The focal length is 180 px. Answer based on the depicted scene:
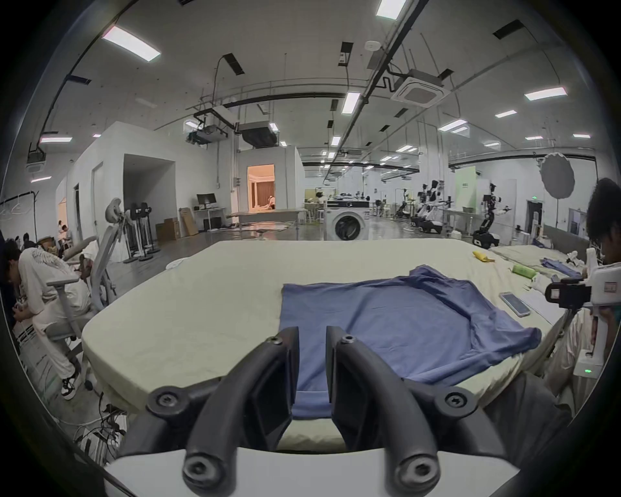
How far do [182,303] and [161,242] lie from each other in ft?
17.773

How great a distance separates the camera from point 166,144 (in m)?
3.552

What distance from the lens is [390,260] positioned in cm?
82.8

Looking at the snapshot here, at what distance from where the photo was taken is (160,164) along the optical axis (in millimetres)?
3882

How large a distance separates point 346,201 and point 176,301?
2.205 m

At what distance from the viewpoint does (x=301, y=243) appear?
1.195 meters

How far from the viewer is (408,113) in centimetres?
622.3

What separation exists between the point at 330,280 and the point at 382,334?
0.311 metres

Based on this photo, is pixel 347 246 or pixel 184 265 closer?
pixel 184 265

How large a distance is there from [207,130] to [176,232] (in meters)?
3.478

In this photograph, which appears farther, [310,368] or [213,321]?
[213,321]

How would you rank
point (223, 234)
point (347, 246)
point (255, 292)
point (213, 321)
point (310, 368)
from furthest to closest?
point (223, 234) → point (347, 246) → point (255, 292) → point (213, 321) → point (310, 368)

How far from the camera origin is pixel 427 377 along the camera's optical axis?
0.221 metres

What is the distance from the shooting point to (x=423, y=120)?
5.444 m

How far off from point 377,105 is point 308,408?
926.7 centimetres

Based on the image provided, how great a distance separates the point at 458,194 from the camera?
4495mm

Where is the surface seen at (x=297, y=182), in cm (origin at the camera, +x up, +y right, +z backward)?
(275.8, -55.0, -729.2)

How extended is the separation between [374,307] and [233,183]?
7241mm

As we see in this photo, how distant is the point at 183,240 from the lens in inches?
169.21

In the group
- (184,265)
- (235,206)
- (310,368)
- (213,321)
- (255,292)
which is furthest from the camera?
(235,206)

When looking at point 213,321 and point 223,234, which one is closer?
point 213,321

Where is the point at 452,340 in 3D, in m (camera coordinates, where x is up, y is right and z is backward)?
(-0.211, 0.325, -0.306)

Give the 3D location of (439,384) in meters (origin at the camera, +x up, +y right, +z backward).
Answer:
(-0.230, 0.219, -0.204)
